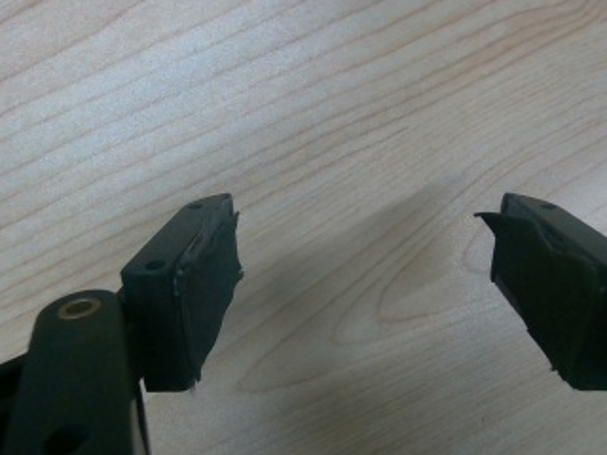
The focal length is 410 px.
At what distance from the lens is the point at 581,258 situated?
0.224 ft

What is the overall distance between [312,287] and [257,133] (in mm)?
49

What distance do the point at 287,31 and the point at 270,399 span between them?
0.365 feet

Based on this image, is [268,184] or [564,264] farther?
[268,184]

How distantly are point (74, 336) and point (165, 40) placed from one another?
9.4 centimetres

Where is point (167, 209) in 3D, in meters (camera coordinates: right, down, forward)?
(-0.040, -0.005, 0.126)

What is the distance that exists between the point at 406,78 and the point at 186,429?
0.125 metres

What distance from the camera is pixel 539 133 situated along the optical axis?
121mm

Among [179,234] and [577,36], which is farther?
[577,36]

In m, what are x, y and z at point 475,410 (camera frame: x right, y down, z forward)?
(0.053, 0.057, 0.123)

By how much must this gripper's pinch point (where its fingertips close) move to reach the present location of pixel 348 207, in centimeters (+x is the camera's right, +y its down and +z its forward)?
(-0.6, -1.2, 1.2)

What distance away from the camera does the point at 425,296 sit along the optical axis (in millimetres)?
123

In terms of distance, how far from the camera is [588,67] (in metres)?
0.120

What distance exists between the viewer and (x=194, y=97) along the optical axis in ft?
0.409

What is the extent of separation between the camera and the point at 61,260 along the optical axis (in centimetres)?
12.7

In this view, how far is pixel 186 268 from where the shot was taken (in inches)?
2.96

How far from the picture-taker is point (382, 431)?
0.406 ft

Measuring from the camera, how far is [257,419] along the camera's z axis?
12.5cm

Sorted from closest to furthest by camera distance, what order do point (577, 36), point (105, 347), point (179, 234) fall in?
point (105, 347) < point (179, 234) < point (577, 36)

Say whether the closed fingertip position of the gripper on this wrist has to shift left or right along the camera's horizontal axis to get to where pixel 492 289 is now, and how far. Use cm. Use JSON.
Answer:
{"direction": "right", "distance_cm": 3.9}

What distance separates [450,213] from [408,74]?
0.144 feet

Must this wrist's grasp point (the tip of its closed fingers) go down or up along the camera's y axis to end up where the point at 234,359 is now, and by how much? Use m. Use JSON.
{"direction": "down", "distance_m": 0.033}

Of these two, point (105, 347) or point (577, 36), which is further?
point (577, 36)

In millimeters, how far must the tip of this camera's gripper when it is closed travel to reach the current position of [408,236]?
18

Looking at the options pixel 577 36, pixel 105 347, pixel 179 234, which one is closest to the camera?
pixel 105 347

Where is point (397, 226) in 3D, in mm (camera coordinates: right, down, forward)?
(29, 0, 123)

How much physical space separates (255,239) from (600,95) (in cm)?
11.6
